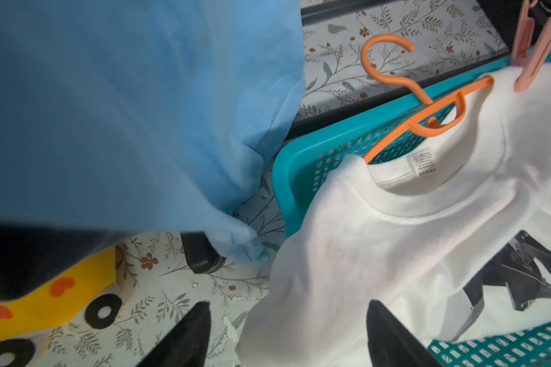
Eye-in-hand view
how far from the basket at (301, 159) are the gripper tips right now
No need to be exact.
=> 12 cm.
To grab the white shirt at (434, 214), do I steer left or right?
=> Right.
how far forward must the claw go to be level with the white shirt at (434, 214)
No need to be exact.
=> 8 cm.
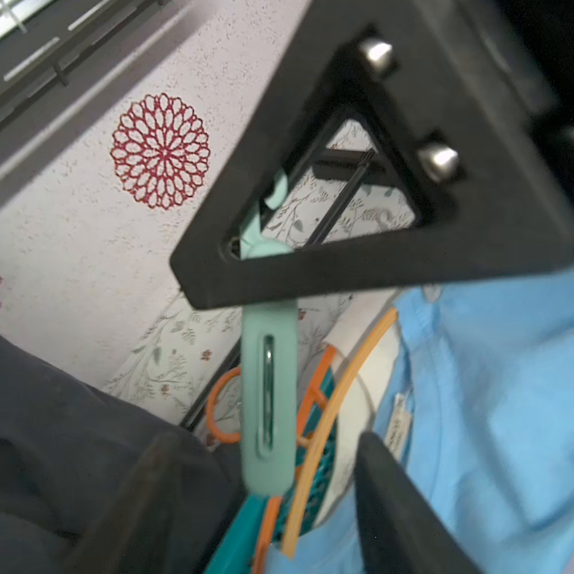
how far from the mint green clothespin at (268, 390) are the gripper tips right now
No need to be exact.
=> 2 cm.
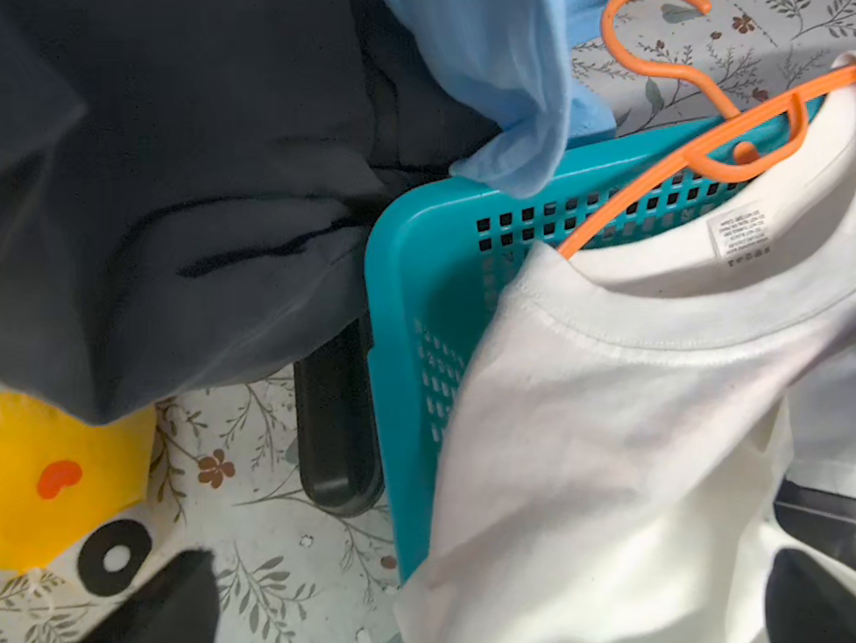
how far from the white t-shirt at (704, 384) are the gripper tips right now
No need to be exact.
=> 13 cm.
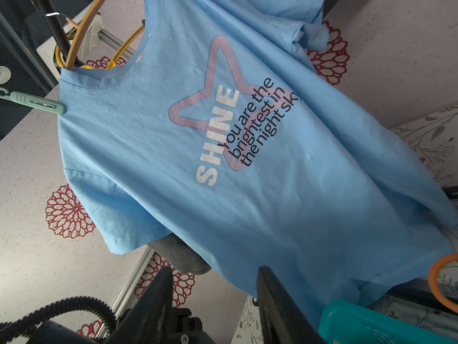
how far from the mint clothespin are the gripper tips right now
No need to be exact.
=> 32 cm.
